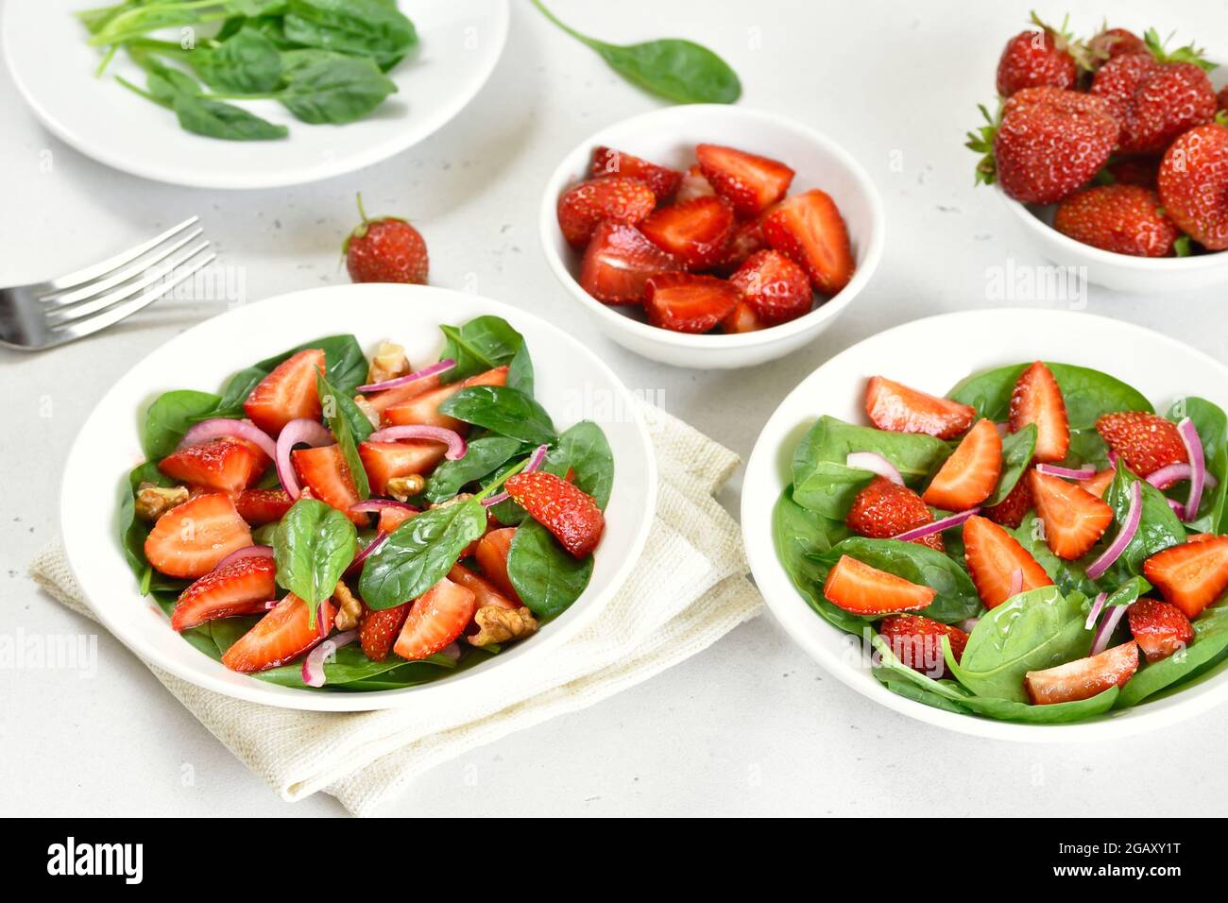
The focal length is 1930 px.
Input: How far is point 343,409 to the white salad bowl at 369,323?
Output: 1.9in
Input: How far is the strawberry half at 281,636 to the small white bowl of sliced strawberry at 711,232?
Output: 9.5in
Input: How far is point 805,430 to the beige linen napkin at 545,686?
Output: 5.2in
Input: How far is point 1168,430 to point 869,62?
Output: 11.3in
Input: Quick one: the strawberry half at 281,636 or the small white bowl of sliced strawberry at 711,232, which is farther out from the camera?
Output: The small white bowl of sliced strawberry
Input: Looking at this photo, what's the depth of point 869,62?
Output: 35.3in
